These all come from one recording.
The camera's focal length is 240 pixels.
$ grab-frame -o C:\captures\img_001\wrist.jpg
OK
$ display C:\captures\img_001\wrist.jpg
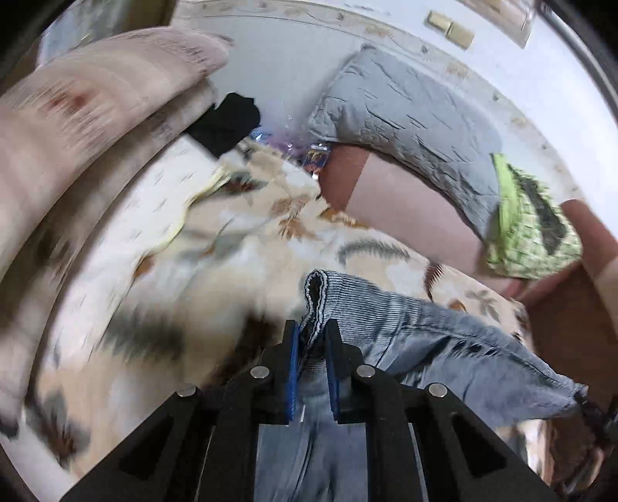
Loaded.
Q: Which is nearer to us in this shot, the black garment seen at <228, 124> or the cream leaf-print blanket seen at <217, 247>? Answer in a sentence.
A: Out of the black garment seen at <228, 124> and the cream leaf-print blanket seen at <217, 247>, closest to the camera is the cream leaf-print blanket.
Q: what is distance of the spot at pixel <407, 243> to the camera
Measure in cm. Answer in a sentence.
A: In camera coordinates, the spot at pixel <407, 243> has a depth of 60.9 centimetres.
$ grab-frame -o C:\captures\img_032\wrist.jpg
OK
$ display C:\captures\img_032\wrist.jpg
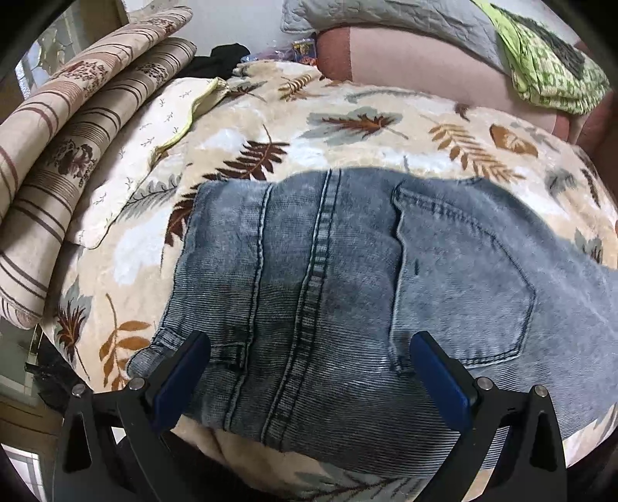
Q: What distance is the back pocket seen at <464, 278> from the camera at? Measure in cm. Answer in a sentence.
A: The z-distance from the camera to the back pocket seen at <464, 278> is 12.6 centimetres.
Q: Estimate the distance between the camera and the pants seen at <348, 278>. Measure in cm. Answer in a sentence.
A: In camera coordinates, the pants seen at <348, 278> have a depth of 12.0 centimetres.
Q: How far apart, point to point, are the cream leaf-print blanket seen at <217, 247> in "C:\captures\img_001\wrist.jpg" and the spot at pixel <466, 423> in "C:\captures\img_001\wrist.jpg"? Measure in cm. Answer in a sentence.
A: Going straight from the cream leaf-print blanket seen at <217, 247> in "C:\captures\img_001\wrist.jpg" to the spot at pixel <466, 423> in "C:\captures\img_001\wrist.jpg" covers 37.5 centimetres.
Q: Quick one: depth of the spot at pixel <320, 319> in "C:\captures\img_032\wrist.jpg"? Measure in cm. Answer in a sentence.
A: The z-distance from the camera to the spot at pixel <320, 319> in "C:\captures\img_032\wrist.jpg" is 11.3 centimetres.
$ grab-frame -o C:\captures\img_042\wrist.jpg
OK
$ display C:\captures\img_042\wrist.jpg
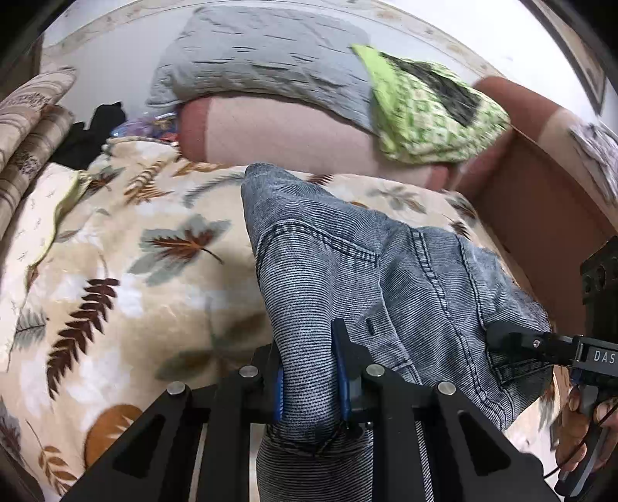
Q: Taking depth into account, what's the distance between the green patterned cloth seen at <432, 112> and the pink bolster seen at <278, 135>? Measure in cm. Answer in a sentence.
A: The green patterned cloth seen at <432, 112> and the pink bolster seen at <278, 135> sit about 38.8 centimetres from each other.
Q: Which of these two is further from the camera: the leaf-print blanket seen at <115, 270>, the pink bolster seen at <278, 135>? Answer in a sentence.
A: In this photo, of the leaf-print blanket seen at <115, 270> and the pink bolster seen at <278, 135>, the more distant one is the pink bolster.
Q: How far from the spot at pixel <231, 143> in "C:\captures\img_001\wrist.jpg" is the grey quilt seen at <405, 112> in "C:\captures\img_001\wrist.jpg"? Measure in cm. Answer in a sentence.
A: From the grey quilt seen at <405, 112> in "C:\captures\img_001\wrist.jpg" to the spot at pixel <231, 143> in "C:\captures\img_001\wrist.jpg" it is 44.0 centimetres.
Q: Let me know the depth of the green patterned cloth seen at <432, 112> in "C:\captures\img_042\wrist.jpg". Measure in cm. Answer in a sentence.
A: The depth at the green patterned cloth seen at <432, 112> in "C:\captures\img_042\wrist.jpg" is 43.6 centimetres.
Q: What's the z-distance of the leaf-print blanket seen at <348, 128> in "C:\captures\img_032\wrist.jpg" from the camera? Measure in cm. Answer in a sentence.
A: The image puts the leaf-print blanket seen at <348, 128> in "C:\captures\img_032\wrist.jpg" at a depth of 28.7 centimetres.
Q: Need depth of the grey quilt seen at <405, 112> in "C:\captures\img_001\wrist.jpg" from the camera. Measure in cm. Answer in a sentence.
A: Measured from the camera, the grey quilt seen at <405, 112> in "C:\captures\img_001\wrist.jpg" is 45.1 centimetres away.
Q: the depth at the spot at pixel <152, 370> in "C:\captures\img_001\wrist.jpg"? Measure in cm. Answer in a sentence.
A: The spot at pixel <152, 370> in "C:\captures\img_001\wrist.jpg" is at a depth of 21.0 centimetres.
